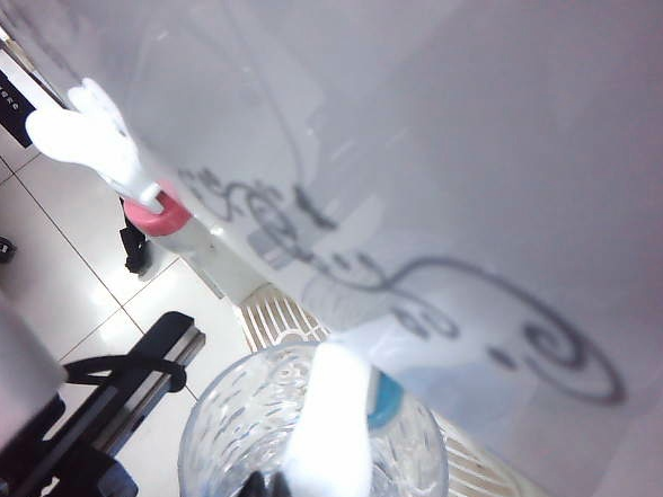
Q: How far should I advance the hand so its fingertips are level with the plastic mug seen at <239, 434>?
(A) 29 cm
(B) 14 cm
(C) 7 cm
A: C
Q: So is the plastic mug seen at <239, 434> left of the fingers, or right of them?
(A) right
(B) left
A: B
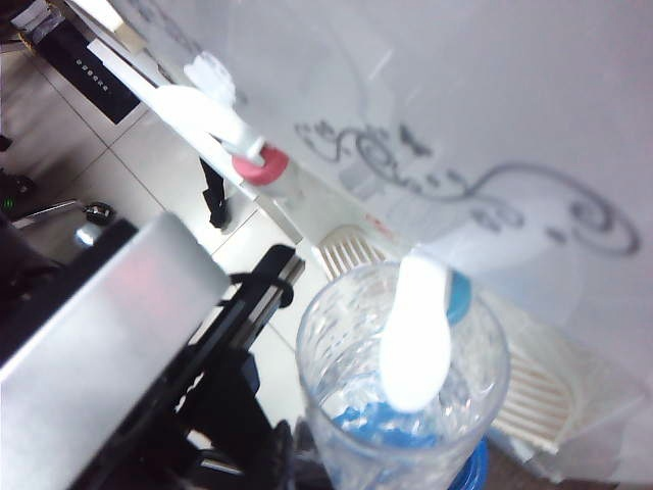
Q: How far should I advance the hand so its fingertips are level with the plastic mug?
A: 2 cm
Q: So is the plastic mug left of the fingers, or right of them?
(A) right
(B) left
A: A
